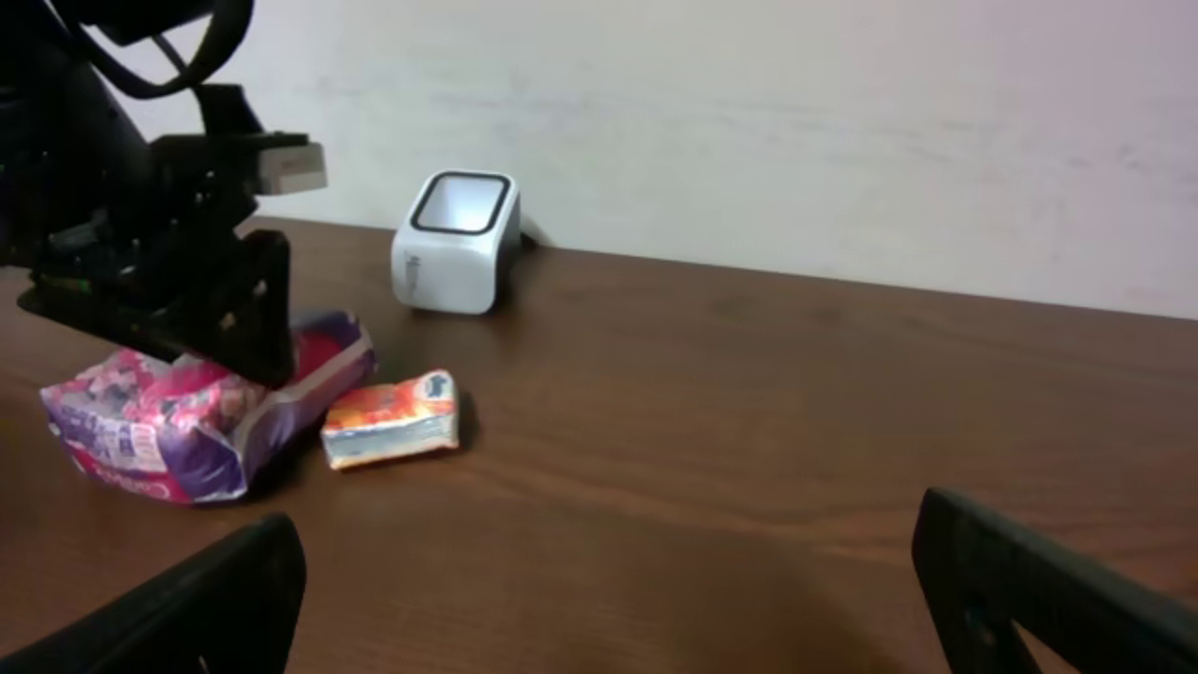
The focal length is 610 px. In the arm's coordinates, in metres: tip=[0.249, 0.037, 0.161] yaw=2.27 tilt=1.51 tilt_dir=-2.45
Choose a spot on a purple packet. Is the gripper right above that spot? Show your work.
Purple packet: at (169, 431)
Where the gripper would land: below the picture
Gap right in the picture ≈ -0.198 m
Gap up in the picture ≈ 0.161 m
Picture right, in the arm's axes = (cos(yaw), sin(yaw)) = (cos(2.27), sin(2.27)) = (-0.644, 0.765)
Picture up, in the arm's axes = (-sin(yaw), cos(yaw)) = (-0.765, -0.644)
Move = gap right · picture right + gap up · picture up = -0.198 · (-0.644, 0.765) + 0.161 · (-0.765, -0.644) = (0.004, -0.255) m
Goal = tip + move = (0.249, 0.037) + (0.004, -0.255) = (0.253, -0.218) m
Distance to move = √(0.004² + (-0.255)²) = 0.255 m
Lined up (within 0.02 m)? 0.255 ≥ 0.02, so no
